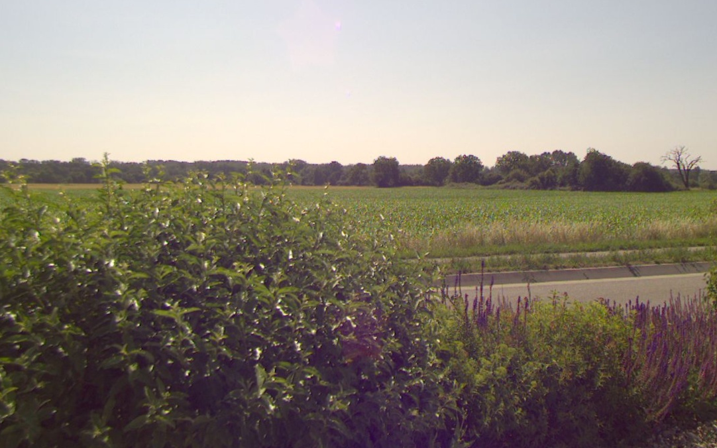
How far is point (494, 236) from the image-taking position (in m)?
15.8

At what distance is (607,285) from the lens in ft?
30.5

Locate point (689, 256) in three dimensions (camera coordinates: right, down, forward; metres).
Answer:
(5.98, 0.56, 11.88)

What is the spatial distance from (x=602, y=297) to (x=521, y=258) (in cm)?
266

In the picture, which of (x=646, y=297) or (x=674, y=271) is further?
(x=674, y=271)

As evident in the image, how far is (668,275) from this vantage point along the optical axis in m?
10.5

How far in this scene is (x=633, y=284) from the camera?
948 cm

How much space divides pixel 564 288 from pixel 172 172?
7505 mm

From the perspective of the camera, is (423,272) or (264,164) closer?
(264,164)

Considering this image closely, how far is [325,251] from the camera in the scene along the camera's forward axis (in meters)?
2.81

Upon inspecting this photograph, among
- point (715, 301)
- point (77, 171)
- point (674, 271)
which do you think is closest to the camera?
point (77, 171)

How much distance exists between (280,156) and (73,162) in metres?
0.79

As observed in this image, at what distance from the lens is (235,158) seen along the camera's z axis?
8.42 ft

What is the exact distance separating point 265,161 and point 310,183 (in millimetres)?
246

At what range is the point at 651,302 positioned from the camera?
7.94 meters

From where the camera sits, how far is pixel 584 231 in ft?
56.3

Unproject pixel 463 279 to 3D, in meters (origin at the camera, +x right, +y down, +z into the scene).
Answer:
(1.58, 0.79, 9.97)

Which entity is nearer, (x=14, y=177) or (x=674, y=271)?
(x=14, y=177)

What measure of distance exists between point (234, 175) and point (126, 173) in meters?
0.44

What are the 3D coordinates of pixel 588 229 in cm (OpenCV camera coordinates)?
(601, 13, 1715)

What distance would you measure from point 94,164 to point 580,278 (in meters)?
9.31

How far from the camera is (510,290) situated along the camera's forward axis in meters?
9.03

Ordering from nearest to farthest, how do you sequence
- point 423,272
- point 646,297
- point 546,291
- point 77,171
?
point 77,171 → point 646,297 → point 546,291 → point 423,272
